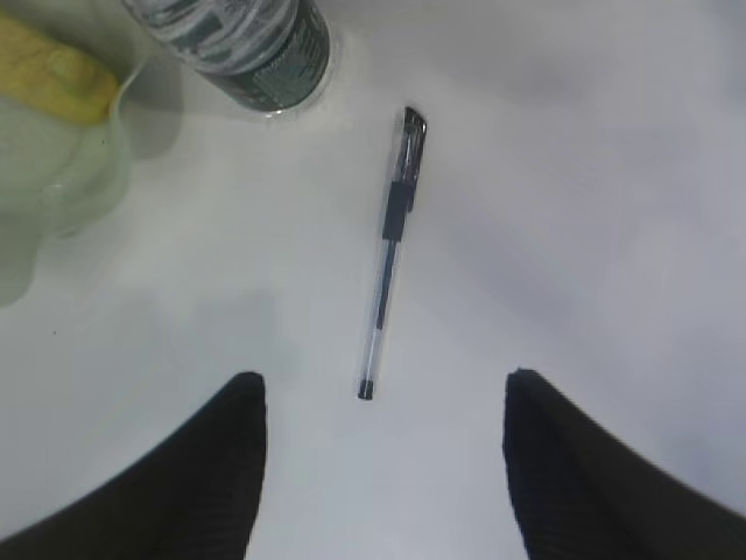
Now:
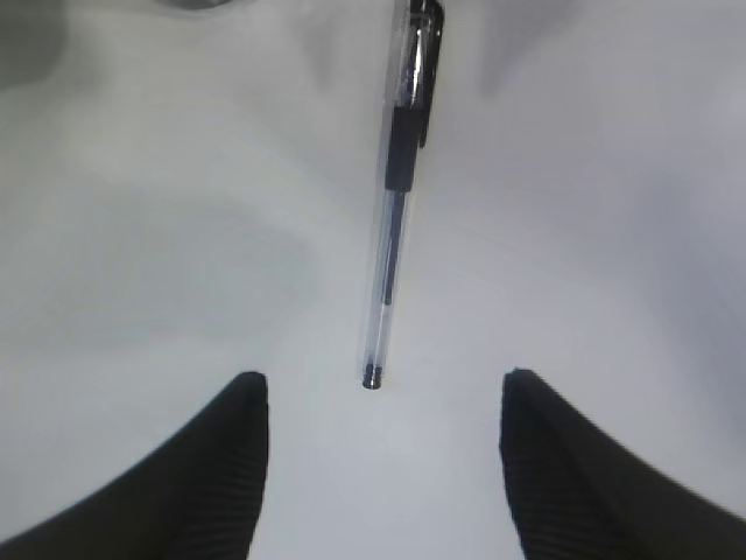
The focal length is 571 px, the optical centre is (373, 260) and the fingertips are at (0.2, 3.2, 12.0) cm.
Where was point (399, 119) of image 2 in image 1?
[394, 190]
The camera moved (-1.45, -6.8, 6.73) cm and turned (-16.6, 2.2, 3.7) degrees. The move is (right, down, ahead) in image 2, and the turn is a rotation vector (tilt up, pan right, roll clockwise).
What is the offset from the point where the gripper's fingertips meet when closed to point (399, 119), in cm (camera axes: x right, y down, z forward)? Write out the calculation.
In image 1: (394, 190)
Lens distortion: small
Corrected for the turn = (394, 190) rotated by (16.6, -2.2, -3.7) degrees = (362, 10)
Shift in y = 10 - 119 = -109 px
Pixels from centre = 10 - 260 = -250 px
Depth = (focal length * move down - pixels from centre * move ahead) / shift = (571 * (-6.8) - (-250) * 6.73) / (-109) = (-3882.8 - (-1682.5)) / (-109) = -2200.3 / (-109) = 20.2 cm
Right of the camera = (x - centre x) * depth / focal length = (399 - 373) * 20.2 / 571 = 0.9 cm
Down from the camera = (y - centre y) * depth / focal length = (119 - 260) * 20.2 / 571 = -5.0 cm
From the fingertips = (right, down, depth) - fingertips = (0.9, -5.0, 20.2) - (0.2, 3.2, 12.0) = (0.7, -8.2, 8.2) cm
Between the fingers? no
